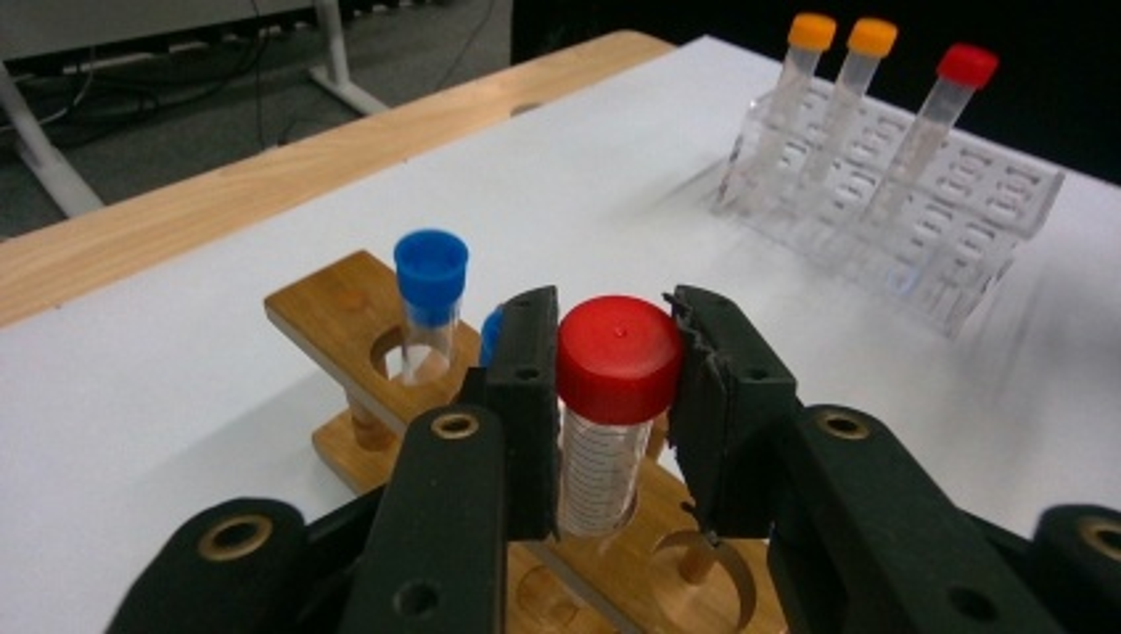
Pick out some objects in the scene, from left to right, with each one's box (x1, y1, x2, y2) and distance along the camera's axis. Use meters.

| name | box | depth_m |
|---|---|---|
| wooden tube rack | [264, 251, 785, 631] | 0.124 |
| blue-capped tube | [394, 230, 468, 386] | 0.130 |
| clear plastic tube rack | [714, 79, 1063, 335] | 0.296 |
| orange-capped test tube | [767, 13, 835, 127] | 0.290 |
| orange-capped test tube | [804, 18, 896, 182] | 0.294 |

